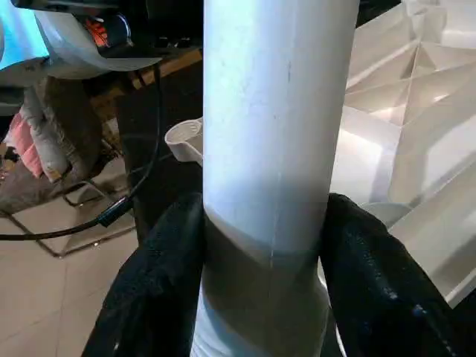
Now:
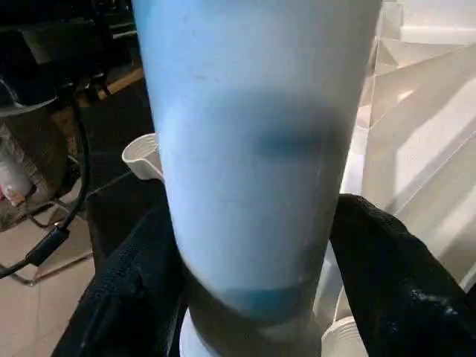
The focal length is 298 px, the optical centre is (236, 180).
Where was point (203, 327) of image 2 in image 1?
on the gripper
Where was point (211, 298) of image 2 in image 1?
on the gripper
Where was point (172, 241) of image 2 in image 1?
on the gripper
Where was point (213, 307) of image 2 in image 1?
on the gripper
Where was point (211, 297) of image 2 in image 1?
on the gripper
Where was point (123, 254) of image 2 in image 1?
on the gripper
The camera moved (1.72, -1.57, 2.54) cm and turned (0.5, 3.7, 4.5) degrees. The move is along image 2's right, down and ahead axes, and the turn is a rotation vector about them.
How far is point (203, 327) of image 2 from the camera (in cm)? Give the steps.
In image 1: it moves with the camera, so can't triangulate
Estimated depth: about 9.0 cm
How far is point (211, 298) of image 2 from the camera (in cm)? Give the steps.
In image 1: it moves with the camera, so can't triangulate
Estimated depth: about 8.0 cm
